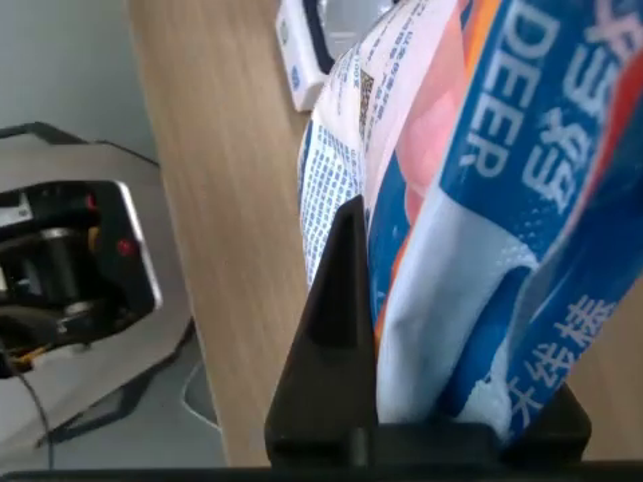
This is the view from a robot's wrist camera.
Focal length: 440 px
what depth is the scanner @ x=303, y=54 at
Options: 0.365 m | 1.671 m | 0.781 m | 3.574 m
Answer:
0.365 m
Report the depth value at point x=220, y=277.
Options: 0.360 m | 0.170 m
Answer:
0.360 m
Point x=255, y=76: less than 0.2 m from camera?
Options: No | Yes
Answer:
No
Please report the distance between the lens and point x=264, y=46.
Options: 0.401 m | 0.706 m
Answer:
0.401 m
Report the depth value at point x=619, y=411.
Options: 0.405 m | 0.797 m | 0.206 m
Answer:
0.405 m
Tell me if point x=240, y=232 is nearer to the camera than 0.56 m.
Options: No | Yes
Answer:
Yes
